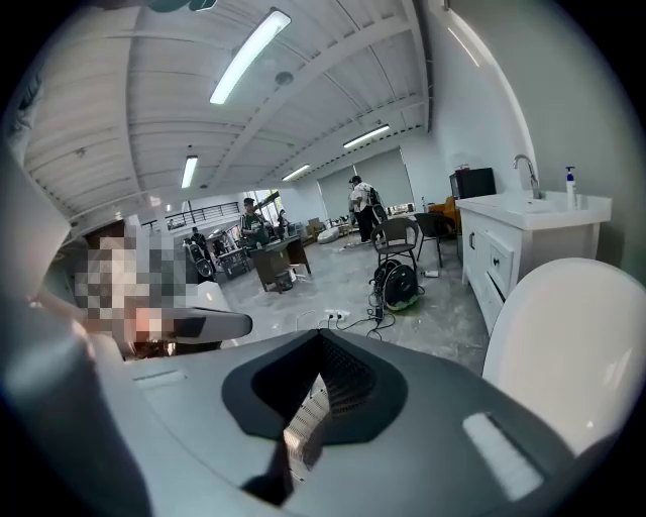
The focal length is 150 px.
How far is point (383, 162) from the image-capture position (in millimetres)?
4373

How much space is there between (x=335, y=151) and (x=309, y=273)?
3.952 m

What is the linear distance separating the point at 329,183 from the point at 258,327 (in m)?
4.927

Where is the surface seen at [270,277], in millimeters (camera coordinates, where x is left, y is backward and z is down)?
(823, -2414, 355)

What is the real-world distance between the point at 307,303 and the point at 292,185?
4.609 meters

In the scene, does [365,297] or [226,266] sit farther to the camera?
[226,266]

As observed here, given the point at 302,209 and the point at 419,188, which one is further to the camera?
the point at 302,209

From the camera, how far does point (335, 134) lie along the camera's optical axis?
3.228 m

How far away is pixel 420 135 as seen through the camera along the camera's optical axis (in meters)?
3.353

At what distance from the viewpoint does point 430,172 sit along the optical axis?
142.85 inches

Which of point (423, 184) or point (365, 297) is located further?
point (423, 184)

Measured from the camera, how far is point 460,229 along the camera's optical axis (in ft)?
4.733

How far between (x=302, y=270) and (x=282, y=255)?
683 millimetres

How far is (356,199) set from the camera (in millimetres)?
3231

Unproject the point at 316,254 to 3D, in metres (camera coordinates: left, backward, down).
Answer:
(0.109, -4.196, -0.015)

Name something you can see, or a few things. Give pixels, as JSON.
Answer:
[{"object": "tap", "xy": [536, 182]}]

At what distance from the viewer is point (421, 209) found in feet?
13.959

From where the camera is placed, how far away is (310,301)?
185.5cm
